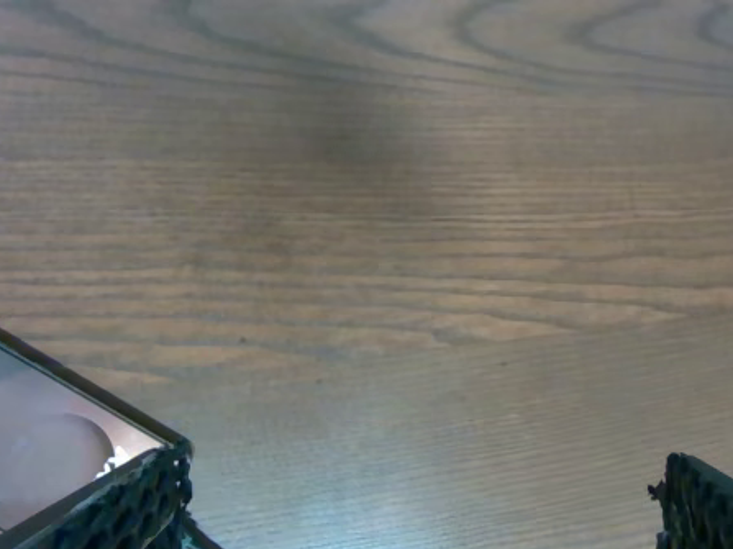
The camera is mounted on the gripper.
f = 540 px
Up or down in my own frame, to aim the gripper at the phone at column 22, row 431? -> down
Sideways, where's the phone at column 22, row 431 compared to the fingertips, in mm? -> 223mm left
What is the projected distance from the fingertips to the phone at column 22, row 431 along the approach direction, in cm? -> 15cm
